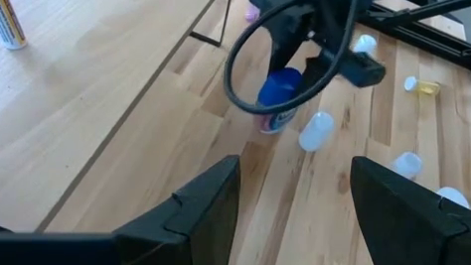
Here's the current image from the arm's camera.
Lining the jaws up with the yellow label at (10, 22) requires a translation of 0.228 m left and 0.038 m up.
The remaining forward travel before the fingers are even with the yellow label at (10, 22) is 0.177 m.
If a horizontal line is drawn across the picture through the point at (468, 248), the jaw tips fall above it.
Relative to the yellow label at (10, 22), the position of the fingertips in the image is lower.
